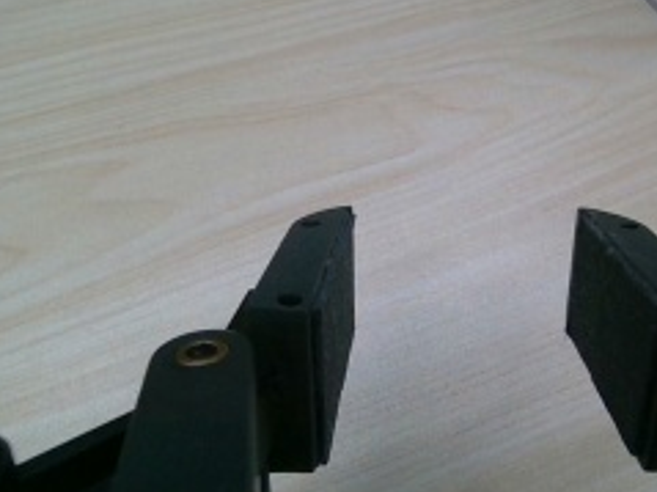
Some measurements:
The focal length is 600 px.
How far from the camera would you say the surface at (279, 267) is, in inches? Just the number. 3.6
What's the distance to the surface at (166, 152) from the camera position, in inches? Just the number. 7.6
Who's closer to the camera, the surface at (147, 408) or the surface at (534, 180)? surface at (147, 408)
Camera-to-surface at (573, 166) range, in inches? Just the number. 6.8
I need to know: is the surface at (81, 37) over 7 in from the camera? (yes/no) yes
